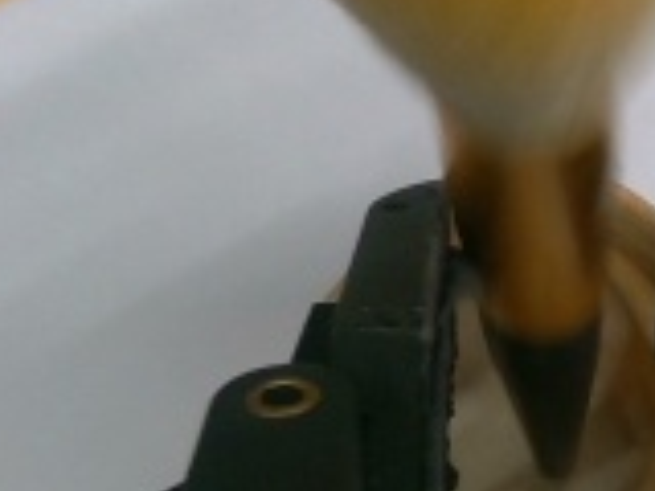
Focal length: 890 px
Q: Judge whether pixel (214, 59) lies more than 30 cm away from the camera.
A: No
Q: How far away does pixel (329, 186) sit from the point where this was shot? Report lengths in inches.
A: 9.0
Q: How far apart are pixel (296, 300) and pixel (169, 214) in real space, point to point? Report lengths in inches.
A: 1.5
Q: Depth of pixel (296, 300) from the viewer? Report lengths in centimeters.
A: 21.9
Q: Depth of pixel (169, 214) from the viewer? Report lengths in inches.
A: 8.9
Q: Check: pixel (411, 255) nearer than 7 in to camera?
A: Yes
